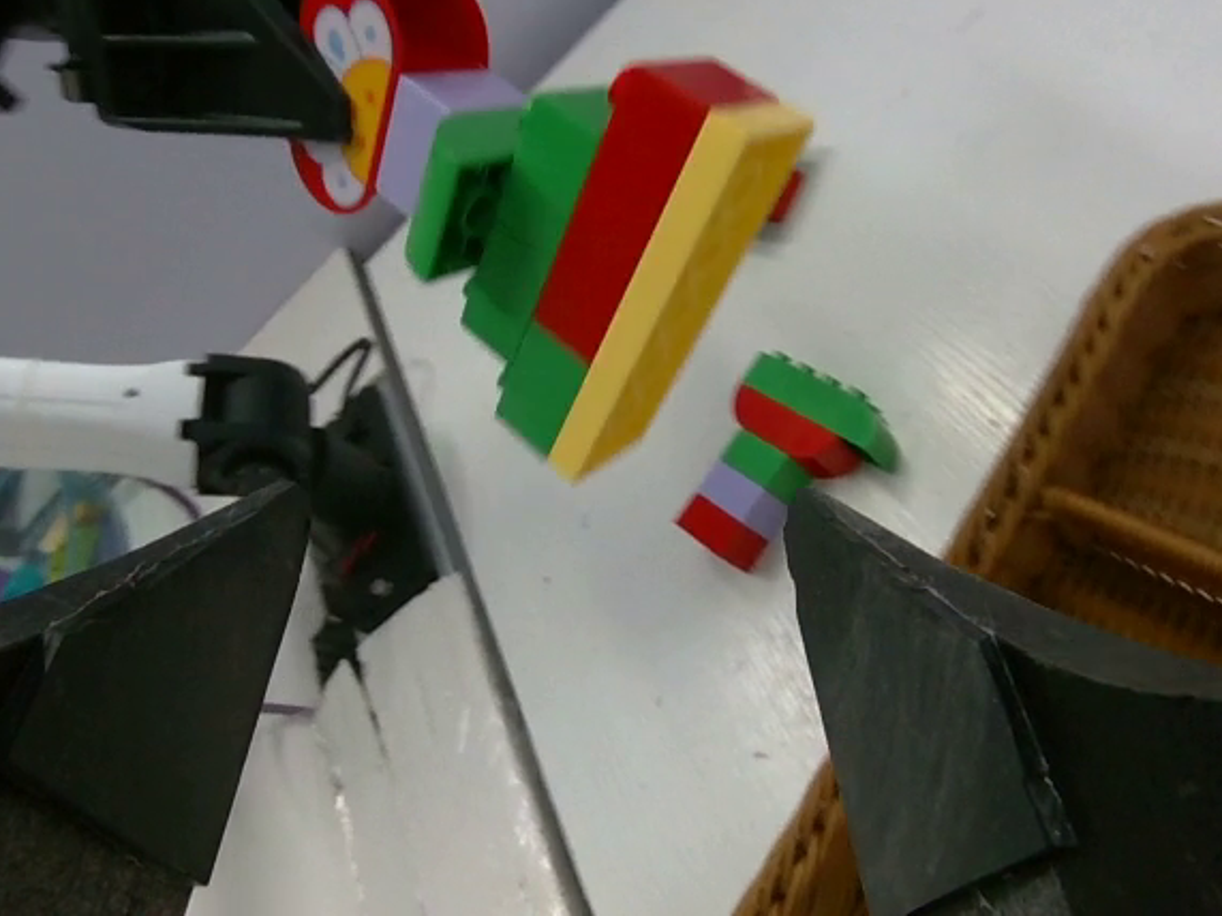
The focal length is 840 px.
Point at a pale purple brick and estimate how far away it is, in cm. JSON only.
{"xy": [424, 97], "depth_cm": 19.7}
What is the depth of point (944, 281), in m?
0.411
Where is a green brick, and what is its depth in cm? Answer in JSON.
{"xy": [544, 375], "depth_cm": 19.9}
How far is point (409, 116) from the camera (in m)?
0.202
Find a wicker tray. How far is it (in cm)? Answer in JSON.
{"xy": [1105, 514], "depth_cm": 26.9}
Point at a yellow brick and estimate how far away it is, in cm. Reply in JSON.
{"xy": [743, 155], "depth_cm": 15.4}
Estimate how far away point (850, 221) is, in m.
0.459
